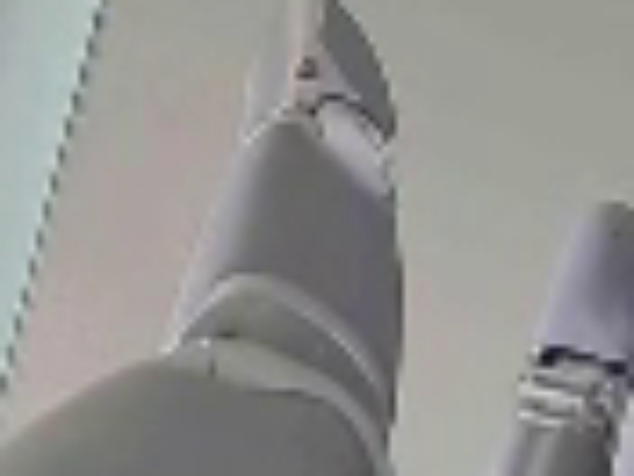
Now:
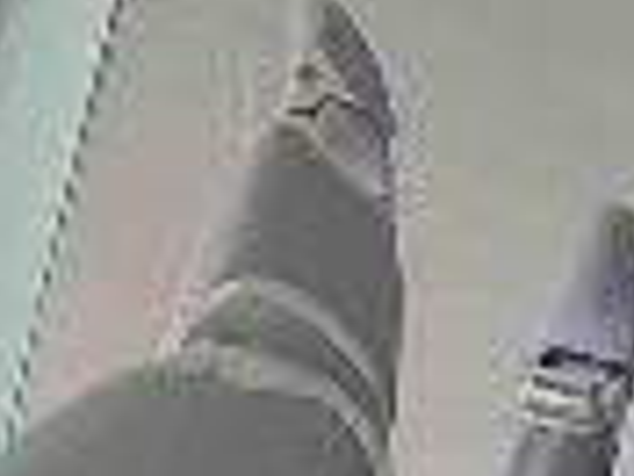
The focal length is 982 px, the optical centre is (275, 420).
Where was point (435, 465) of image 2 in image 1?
[432, 462]
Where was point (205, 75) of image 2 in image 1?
[189, 73]
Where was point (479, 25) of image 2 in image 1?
[461, 28]
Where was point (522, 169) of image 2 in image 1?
[502, 171]
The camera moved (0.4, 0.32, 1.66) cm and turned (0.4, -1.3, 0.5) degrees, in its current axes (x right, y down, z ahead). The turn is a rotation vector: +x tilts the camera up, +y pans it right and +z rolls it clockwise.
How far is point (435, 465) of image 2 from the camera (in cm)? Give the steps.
In image 1: (432, 462)
Lens distortion: too large to triangulate
Estimated depth ≈ 102.7 cm
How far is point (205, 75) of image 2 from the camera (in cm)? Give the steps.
In image 1: (189, 73)
Lens distortion: too large to triangulate
Estimated depth ≈ 125.3 cm
